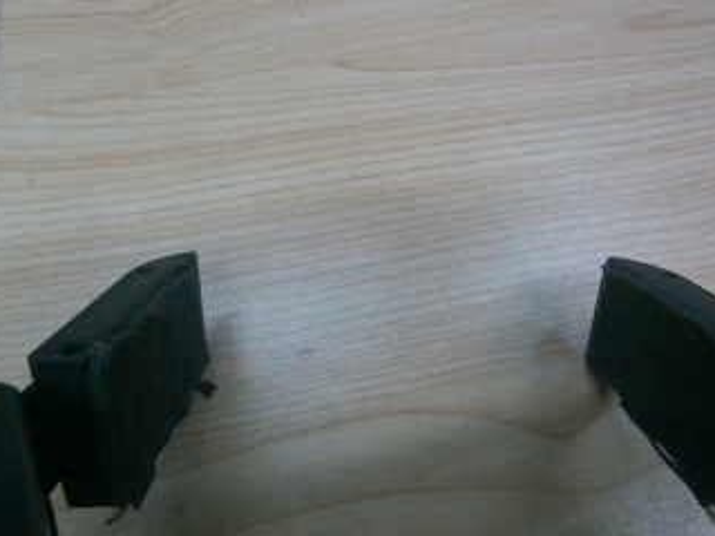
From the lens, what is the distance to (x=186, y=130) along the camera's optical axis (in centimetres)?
14.1

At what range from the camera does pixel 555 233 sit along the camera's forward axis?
0.132 m

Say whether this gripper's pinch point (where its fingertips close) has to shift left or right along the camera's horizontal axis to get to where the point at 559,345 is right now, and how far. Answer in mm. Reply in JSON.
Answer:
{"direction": "right", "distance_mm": 40}

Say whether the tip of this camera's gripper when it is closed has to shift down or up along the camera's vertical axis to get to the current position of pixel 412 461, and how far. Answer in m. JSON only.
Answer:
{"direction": "down", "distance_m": 0.034}

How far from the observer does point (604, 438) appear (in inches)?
4.25

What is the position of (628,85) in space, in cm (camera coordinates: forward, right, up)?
(15.7, 8.8, 5.9)

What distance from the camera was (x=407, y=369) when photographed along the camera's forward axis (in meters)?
0.113

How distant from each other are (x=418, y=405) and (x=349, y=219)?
2.01 inches

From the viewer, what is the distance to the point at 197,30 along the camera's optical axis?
160 mm

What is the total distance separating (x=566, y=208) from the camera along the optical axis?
0.136 m

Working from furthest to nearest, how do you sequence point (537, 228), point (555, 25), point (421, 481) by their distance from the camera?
point (555, 25), point (537, 228), point (421, 481)

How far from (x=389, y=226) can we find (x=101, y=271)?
7.4 cm

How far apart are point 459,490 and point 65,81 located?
159 millimetres

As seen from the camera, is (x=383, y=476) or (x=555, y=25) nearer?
(x=383, y=476)

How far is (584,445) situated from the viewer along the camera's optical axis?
107 mm

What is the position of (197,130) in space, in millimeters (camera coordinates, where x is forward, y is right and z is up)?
(142, -47, 40)

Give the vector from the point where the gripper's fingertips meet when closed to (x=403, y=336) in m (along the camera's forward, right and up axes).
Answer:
(0.004, 0.002, -0.009)

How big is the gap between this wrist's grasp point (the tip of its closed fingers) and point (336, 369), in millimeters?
21

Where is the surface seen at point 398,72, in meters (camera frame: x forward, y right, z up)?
(0.156, 0.013, 0.063)

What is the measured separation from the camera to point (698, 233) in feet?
0.437

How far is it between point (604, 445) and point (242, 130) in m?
0.124

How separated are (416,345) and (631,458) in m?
0.053

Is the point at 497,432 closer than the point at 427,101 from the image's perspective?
Yes

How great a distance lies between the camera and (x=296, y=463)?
0.338 feet

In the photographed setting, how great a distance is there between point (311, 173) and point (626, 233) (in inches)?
3.48

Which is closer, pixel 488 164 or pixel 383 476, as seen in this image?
pixel 383 476

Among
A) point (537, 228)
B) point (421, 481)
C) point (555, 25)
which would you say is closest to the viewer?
point (421, 481)
